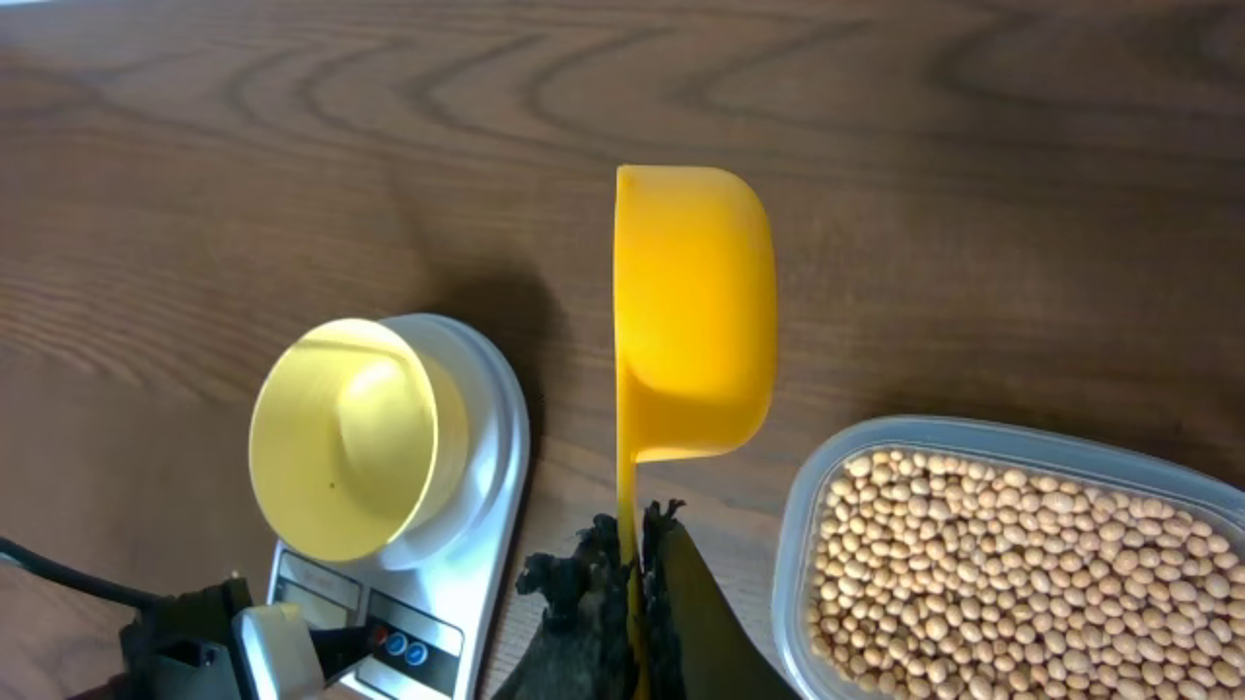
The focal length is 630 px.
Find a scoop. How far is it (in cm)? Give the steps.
Position in the image: (693, 251)
Endpoints: (617, 363), (775, 363)
Size in the image = 775 - 617 = 158 px
Real size ≈ 2.6 cm
Depth = focal length · real size / size in the image = 630 · 2.6 / 158 = 10.4 cm
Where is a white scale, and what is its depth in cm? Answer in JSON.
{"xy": [421, 590], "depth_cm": 34.9}
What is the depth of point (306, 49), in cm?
48.9
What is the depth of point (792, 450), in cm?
31.3
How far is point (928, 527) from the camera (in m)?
0.241
